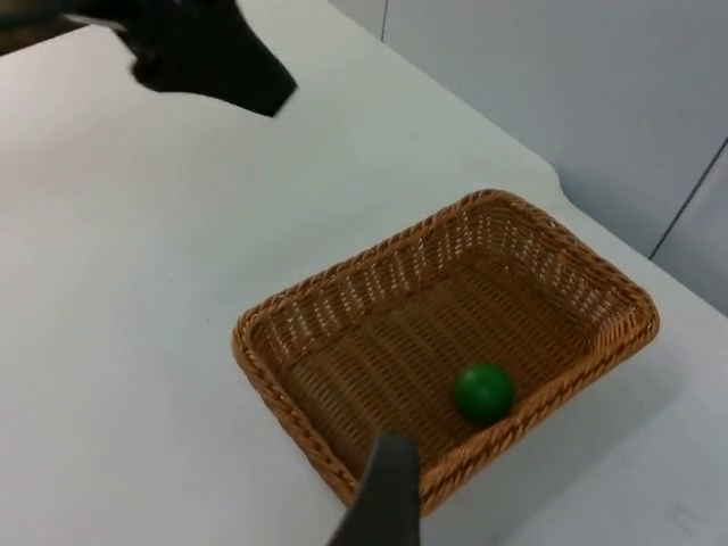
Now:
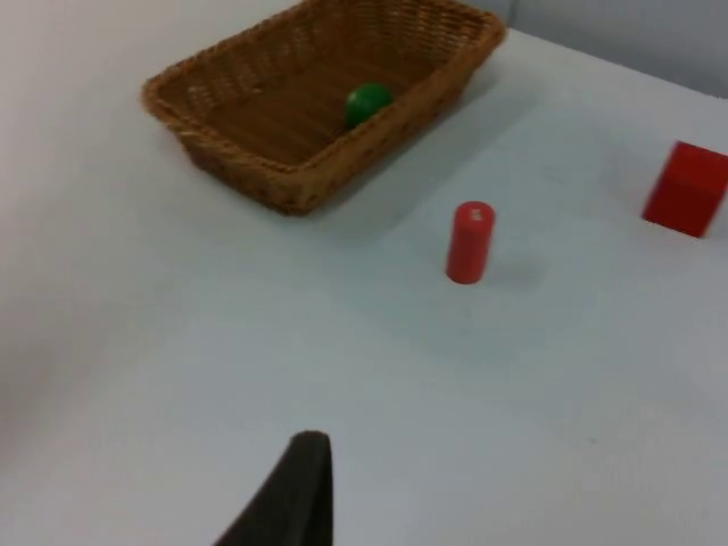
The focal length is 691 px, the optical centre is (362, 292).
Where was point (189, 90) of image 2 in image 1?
[288, 322]
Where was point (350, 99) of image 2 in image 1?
[466, 378]
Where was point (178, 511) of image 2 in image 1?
out of view
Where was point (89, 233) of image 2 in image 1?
[145, 487]
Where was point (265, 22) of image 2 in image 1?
[384, 245]
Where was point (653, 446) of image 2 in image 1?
out of view
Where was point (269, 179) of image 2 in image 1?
hidden
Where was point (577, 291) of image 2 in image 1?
out of view
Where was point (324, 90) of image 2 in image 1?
[435, 327]
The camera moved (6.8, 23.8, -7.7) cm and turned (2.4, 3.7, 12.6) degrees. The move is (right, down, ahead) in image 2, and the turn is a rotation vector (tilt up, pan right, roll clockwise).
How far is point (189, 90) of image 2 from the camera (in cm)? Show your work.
Same point in image 1: (288, 322)
Lens distortion: small
Without the rotation = (288, 322) rotated by (-2.4, -3.7, -12.6) degrees = (254, 372)
Shift in y = 372 - 90 = 282 px
Pixels from centre = 372 - 292 = 80 px
Depth = (focal length × move down - pixels from centre × move ahead) / shift = (691 × 23.8 - 80 × (-7.7)) / 282 = (16445.8 - (-616)) / 282 = 17061.8 / 282 = 60.5 cm
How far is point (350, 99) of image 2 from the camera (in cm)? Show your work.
Same point in image 1: (466, 378)
Lens distortion: small
Without the rotation = (466, 378) rotated by (-2.4, -3.7, -12.6) degrees = (441, 387)
Shift in y = 387 - 99 = 288 px
Pixels from centre = 387 - 292 = 95 px
Depth = (focal length × move down - pixels from centre × move ahead) / shift = (691 × 23.8 - 95 × (-7.7)) / 288 = (16445.8 - (-731.5)) / 288 = 17177.3 / 288 = 59.6 cm
